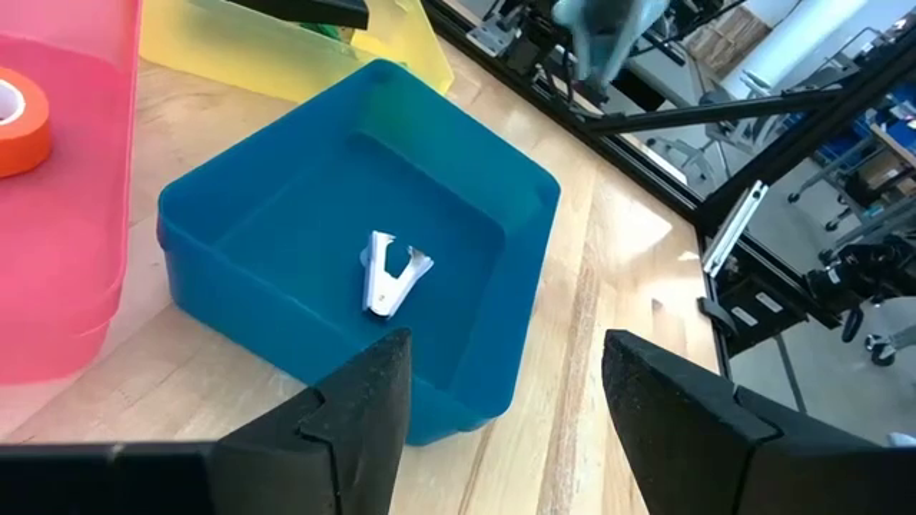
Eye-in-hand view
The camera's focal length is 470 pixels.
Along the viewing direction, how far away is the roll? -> Around 237 millimeters.
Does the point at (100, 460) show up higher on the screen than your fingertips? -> No.
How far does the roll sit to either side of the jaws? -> Left: 237 millimeters.
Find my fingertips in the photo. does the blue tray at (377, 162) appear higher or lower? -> Higher.
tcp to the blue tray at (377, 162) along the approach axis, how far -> Around 305 millimeters.
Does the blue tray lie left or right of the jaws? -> Left.
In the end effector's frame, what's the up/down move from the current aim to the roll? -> Up: 53 millimeters.
